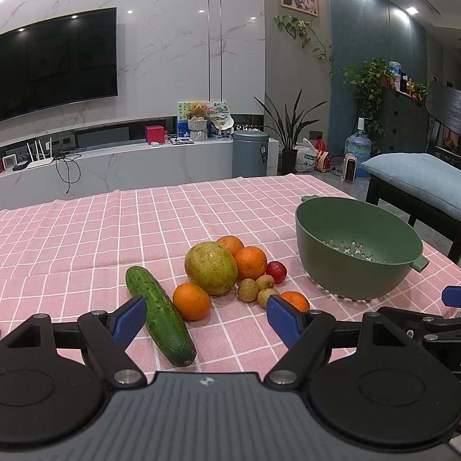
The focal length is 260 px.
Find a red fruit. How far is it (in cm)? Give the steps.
Location: (276, 269)
Endpoints: (268, 263), (284, 279)
Span in pixels = √((284 − 268)² + (279 − 263)²) = 23 px
Actual span ≈ 3.0 cm
Distance = focal length × actual span / span in pixels = 260 × 3.0 / 23 = 33.9 cm
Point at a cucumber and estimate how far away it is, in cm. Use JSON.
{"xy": [166, 327], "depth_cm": 23.7}
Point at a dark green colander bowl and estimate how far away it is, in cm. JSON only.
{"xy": [342, 228], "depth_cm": 41.1}
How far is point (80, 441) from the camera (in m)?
0.036
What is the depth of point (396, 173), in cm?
61.0
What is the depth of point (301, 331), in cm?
9.5
